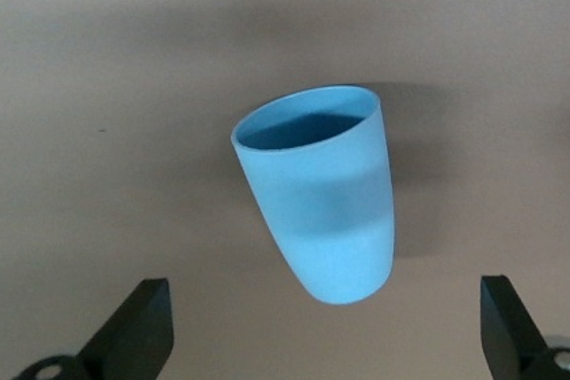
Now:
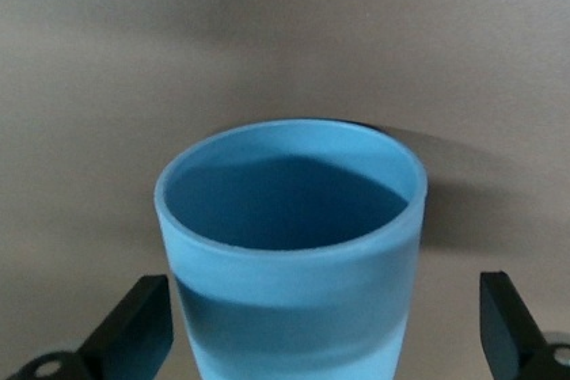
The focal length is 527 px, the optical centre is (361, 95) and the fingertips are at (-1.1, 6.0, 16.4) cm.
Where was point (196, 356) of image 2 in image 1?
[274, 236]
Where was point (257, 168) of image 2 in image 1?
[287, 125]
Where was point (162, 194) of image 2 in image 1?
[237, 142]
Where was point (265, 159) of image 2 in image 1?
[291, 119]
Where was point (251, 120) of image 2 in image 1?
[277, 97]
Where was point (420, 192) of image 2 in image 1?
[376, 107]
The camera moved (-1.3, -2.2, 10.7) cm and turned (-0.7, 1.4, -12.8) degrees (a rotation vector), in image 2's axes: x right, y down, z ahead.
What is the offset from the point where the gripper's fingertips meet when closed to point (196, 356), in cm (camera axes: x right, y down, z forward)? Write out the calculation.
In image 1: (274, 236)
Lens distortion: small
Without the rotation = (274, 236) rotated by (0.7, -1.4, 12.8) degrees = (233, 206)
Parallax in y = 206 - 356 = -150 px
Pixels from centre = 206 - 95 = 111 px
Depth = (focal length * move down - pixels from centre * move ahead) / parallax = (527 * (-2.2) - 111 * 10.7) / (-150) = (-1159.4 - 1187.7) / (-150) = -2347.1 / (-150) = 15.6 cm
Right of the camera = (x - centre x) * depth / focal length = (196 - 361) * 15.6 / 527 = -4.9 cm
Down from the camera = (y - centre y) * depth / focal length = (356 - 95) * 15.6 / 527 = 7.7 cm
Offset = (right, down, depth) - fingertips = (-4.9, 7.7, 15.6) - (-1.1, 6.0, 16.4) = (-3.8, 1.7, -0.8) cm
Would closing now pinch that exact spot? maybe
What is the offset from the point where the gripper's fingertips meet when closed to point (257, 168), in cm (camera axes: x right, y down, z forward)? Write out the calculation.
In image 1: (287, 125)
Lens distortion: small
Without the rotation = (287, 125) rotated by (0.7, -1.4, 12.8) degrees = (270, 100)
Parallax in y = 100 - 168 = -68 px
Pixels from centre = 100 - 95 = 5 px
Depth = (focal length * move down - pixels from centre * move ahead) / parallax = (527 * (-2.2) - 5 * 10.7) / (-68) = (-1159.4 - 53.5) / (-68) = -1212.9 / (-68) = 17.8 cm
Right of the camera = (x - centre x) * depth / focal length = (257 - 361) * 17.8 / 527 = -3.5 cm
Down from the camera = (y - centre y) * depth / focal length = (168 - 95) * 17.8 / 527 = 2.5 cm
Offset = (right, down, depth) - fingertips = (-3.5, 2.5, 17.8) - (-1.1, 6.0, 16.4) = (-2.4, -3.5, 1.4) cm
Would closing now pinch that exact spot? no
